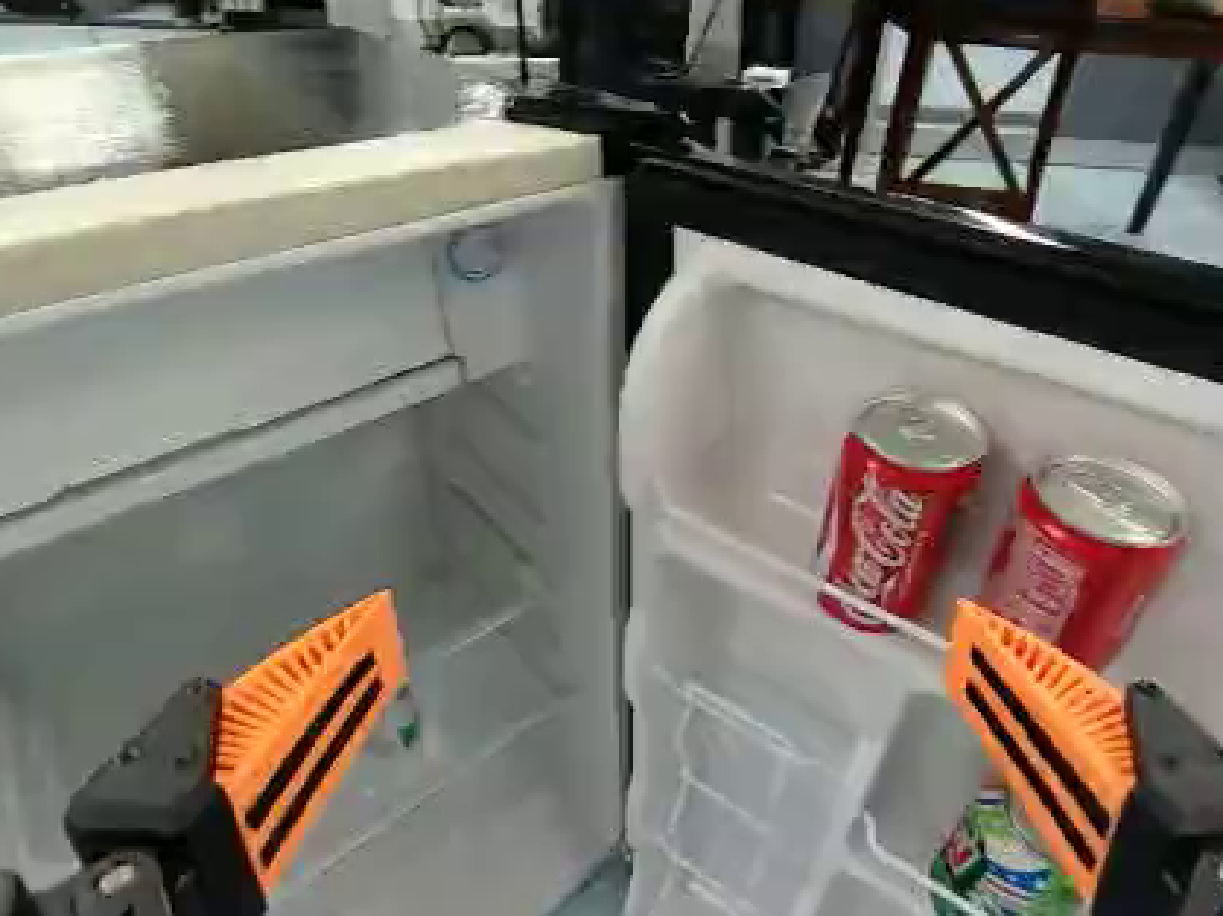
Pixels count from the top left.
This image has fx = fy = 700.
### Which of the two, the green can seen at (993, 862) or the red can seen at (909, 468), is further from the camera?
the green can

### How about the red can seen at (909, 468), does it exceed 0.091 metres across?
no

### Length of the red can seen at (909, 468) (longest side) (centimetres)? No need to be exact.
approximately 9 centimetres

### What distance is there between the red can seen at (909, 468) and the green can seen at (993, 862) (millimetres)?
approximately 224 millimetres

